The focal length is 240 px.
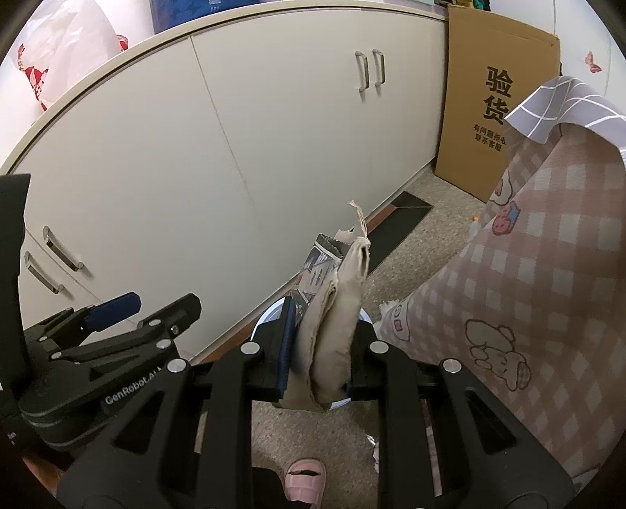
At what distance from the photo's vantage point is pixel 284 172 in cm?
49.6

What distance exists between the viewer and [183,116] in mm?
290

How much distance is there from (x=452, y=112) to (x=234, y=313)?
42.99 inches

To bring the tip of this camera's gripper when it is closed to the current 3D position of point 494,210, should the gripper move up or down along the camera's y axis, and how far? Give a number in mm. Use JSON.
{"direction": "up", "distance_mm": 75}

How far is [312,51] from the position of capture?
14.10 inches

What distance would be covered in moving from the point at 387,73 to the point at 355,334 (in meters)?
0.672

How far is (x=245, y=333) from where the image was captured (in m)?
0.708

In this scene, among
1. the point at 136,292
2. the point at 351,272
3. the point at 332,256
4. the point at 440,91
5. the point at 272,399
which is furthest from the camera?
the point at 440,91

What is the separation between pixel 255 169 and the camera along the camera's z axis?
1.450 feet

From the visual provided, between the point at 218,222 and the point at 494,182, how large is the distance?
41.41 inches

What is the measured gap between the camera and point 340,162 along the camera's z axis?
59.9 centimetres

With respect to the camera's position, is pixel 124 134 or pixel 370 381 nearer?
pixel 370 381

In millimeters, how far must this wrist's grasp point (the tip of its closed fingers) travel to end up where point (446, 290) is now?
110

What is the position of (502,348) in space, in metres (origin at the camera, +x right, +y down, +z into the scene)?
(0.125, 0.071, 0.111)

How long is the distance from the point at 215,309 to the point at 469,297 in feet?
1.908

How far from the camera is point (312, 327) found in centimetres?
8.4

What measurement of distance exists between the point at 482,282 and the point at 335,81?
0.487 m

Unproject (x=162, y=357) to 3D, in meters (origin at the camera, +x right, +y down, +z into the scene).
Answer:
(-0.061, 0.047, 0.074)

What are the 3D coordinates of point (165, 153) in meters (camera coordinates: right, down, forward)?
(-0.230, -0.135, 0.303)

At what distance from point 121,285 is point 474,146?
1.224 metres

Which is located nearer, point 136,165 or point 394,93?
point 136,165

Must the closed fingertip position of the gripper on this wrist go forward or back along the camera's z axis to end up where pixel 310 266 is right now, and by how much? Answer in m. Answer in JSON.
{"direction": "forward", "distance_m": 0.048}

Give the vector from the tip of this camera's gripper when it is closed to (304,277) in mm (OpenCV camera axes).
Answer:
(-8, -9, 48)

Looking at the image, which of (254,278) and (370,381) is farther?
(254,278)

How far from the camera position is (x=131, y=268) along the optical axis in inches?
13.79

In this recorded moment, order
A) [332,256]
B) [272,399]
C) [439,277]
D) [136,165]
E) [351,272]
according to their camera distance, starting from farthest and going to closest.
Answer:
1. [136,165]
2. [439,277]
3. [332,256]
4. [351,272]
5. [272,399]

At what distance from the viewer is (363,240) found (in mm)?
93
